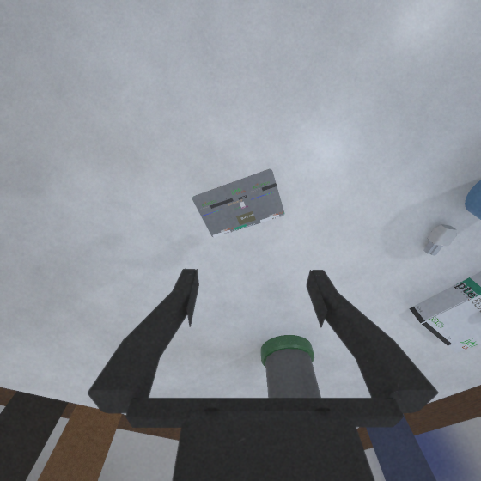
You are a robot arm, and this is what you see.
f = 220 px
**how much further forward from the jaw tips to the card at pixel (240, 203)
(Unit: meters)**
about 0.117 m

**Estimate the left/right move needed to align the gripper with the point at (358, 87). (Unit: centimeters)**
8.7 cm right

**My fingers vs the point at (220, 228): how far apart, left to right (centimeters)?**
3.0 cm left

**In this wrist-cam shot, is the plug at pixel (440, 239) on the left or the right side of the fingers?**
right

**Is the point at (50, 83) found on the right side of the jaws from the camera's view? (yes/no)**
no

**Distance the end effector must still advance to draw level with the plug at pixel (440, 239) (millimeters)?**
about 103 mm

